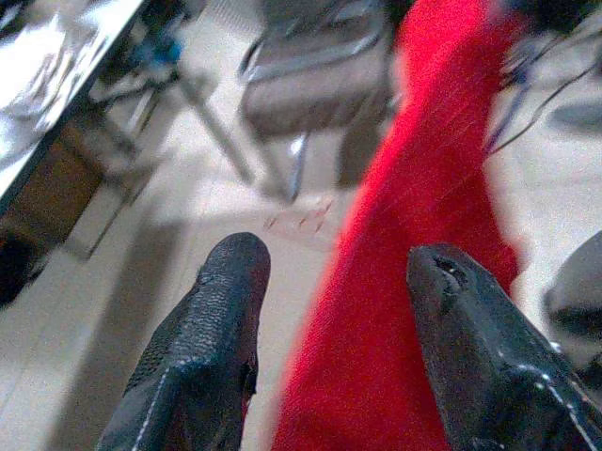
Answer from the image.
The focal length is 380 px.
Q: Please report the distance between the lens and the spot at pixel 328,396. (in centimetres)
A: About 10.9 cm from the camera.
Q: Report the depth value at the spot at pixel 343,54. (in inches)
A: It's about 39.7 in away.
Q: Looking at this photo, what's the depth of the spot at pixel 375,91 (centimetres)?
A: Approximately 93.9 cm.
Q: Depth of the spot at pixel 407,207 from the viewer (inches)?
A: The spot at pixel 407,207 sits about 5.5 in away.
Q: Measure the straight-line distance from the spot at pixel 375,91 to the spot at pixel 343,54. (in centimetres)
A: They're about 16.1 cm apart.
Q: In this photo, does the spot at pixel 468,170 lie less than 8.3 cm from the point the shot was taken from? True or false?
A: False
